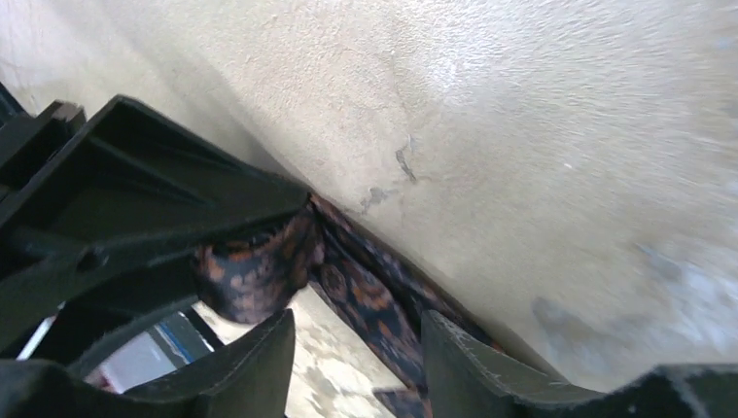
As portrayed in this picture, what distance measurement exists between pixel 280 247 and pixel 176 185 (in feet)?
0.143

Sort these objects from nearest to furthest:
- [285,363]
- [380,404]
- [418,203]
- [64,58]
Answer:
[285,363]
[418,203]
[380,404]
[64,58]

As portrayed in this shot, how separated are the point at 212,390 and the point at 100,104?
11.14 inches

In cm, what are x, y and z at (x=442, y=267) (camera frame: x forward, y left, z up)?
(15.4, -2.7, -2.1)

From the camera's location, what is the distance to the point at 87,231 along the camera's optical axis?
0.439 feet

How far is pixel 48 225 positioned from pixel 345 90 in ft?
0.344

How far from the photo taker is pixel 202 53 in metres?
0.189

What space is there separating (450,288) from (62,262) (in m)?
0.124

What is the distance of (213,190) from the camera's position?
0.523 ft

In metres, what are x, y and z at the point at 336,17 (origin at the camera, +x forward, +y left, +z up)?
(0.136, 0.010, 0.062)

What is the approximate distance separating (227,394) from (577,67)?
0.337 feet

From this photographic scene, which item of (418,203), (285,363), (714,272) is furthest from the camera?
(418,203)

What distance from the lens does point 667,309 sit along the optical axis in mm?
111

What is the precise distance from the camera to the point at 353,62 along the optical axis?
0.459ft

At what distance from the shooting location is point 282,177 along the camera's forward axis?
0.574 feet

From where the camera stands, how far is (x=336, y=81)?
147mm

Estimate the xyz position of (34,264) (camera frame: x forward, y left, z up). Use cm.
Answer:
(11.6, 9.4, -1.6)

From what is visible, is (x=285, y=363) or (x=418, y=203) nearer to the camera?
(x=285, y=363)

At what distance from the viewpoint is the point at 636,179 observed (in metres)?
0.103

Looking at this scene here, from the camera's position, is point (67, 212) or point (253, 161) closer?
point (67, 212)

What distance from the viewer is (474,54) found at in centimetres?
11.4

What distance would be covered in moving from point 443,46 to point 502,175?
0.040 m
